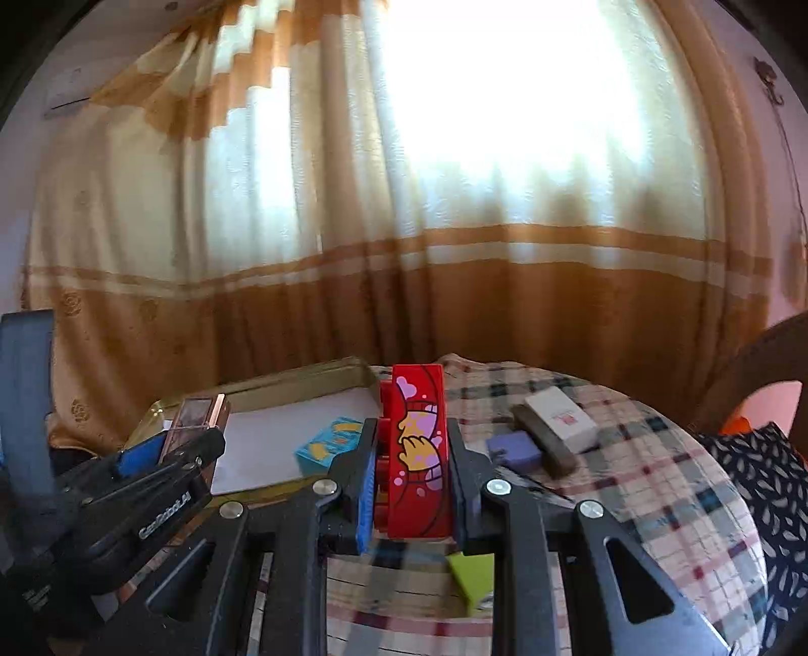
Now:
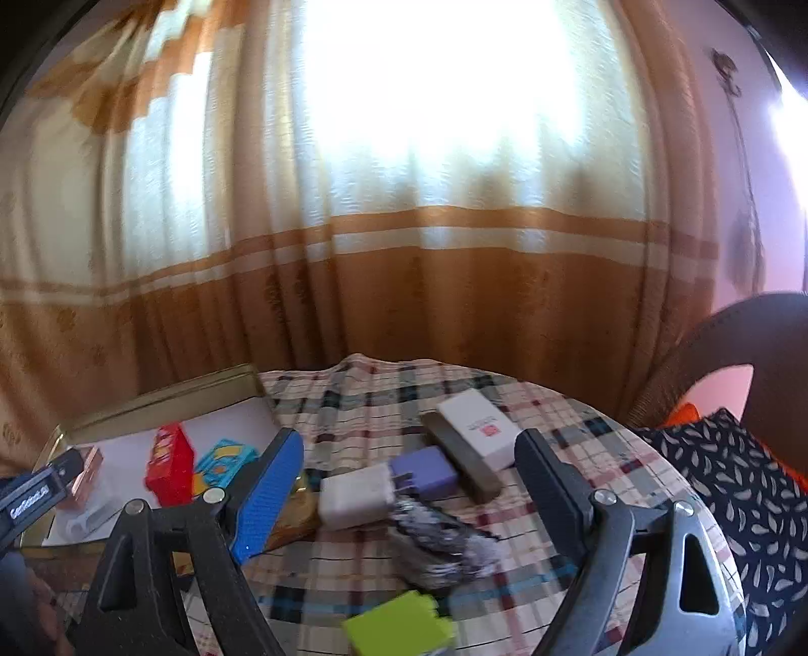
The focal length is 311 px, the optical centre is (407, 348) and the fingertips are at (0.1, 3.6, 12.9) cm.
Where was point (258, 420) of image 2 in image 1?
[365, 406]
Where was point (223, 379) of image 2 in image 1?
[330, 369]
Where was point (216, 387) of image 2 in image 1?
[324, 375]
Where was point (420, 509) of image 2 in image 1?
[513, 476]
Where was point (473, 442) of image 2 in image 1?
[555, 428]
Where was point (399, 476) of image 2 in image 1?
[494, 452]
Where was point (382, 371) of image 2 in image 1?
[474, 370]
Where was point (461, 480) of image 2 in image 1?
[544, 458]
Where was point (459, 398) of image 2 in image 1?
[544, 393]
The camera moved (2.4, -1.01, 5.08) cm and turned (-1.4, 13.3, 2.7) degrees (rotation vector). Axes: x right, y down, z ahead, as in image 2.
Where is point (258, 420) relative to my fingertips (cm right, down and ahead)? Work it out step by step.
In image 1: (365, 406)
Lens distortion: too large to triangulate
Depth ≈ 27.9 cm
Right of the camera ≈ -14.8 cm
Down from the camera ≈ 7.2 cm
From the fingertips = (right, down, depth) - fingertips = (-14.8, 7.2, 27.9) - (0.1, 3.6, 12.9) = (-14.9, 3.6, 15.0) cm
Is that point where the fingertips would close? no
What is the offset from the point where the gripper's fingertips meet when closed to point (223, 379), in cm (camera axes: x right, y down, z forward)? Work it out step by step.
In image 1: (330, 369)
Lens distortion: too large to triangulate
Depth ≈ 29.2 cm
Right of the camera ≈ -19.8 cm
Down from the camera ≈ 3.4 cm
From the fingertips = (right, down, depth) - fingertips = (-19.8, 3.4, 29.2) - (0.1, 3.6, 12.9) = (-19.9, -0.2, 16.3) cm
Is that point where the fingertips would close? no
